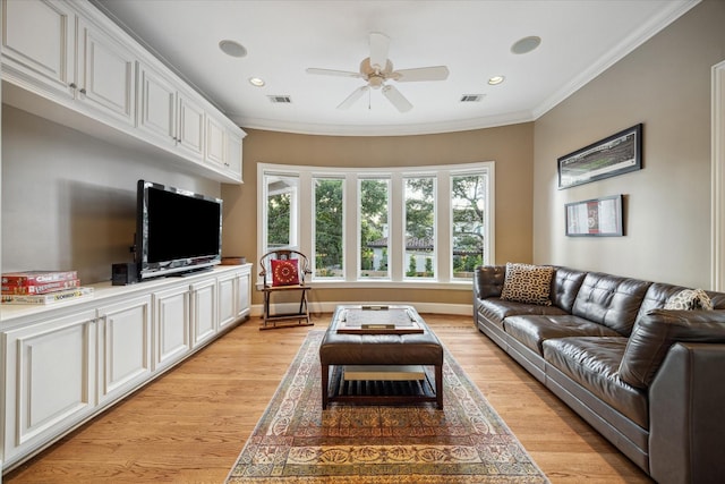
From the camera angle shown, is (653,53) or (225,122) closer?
(653,53)

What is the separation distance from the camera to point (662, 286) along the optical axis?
86.8 inches

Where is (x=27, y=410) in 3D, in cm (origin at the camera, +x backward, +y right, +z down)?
(-154, -173, 87)

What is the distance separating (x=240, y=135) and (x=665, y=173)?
4.70 metres

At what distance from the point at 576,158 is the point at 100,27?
14.8ft

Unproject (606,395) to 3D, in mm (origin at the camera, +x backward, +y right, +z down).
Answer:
(-1667, 1364, 855)

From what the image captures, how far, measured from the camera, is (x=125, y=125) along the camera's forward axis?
2.27m

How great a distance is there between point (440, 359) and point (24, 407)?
231 centimetres

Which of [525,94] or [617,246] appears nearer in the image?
[617,246]

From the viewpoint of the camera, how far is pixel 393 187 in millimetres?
4770

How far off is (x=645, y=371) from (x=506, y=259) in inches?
123

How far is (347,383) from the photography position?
2.43 meters

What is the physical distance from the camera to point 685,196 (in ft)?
7.50

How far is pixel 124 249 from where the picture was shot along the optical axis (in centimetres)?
268

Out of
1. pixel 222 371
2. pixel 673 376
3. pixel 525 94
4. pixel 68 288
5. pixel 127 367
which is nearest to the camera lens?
pixel 673 376

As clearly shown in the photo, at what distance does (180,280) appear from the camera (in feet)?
8.95

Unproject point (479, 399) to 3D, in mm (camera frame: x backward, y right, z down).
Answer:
(-2236, 879, 1181)

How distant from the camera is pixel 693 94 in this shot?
2.21 m

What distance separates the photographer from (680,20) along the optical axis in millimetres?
2291

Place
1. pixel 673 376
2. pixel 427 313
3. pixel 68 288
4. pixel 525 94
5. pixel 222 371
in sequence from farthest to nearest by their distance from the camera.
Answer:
pixel 427 313
pixel 525 94
pixel 222 371
pixel 68 288
pixel 673 376

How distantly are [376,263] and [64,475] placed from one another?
12.7ft

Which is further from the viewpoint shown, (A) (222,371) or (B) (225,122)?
(B) (225,122)

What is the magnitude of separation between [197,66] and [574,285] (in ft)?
14.8
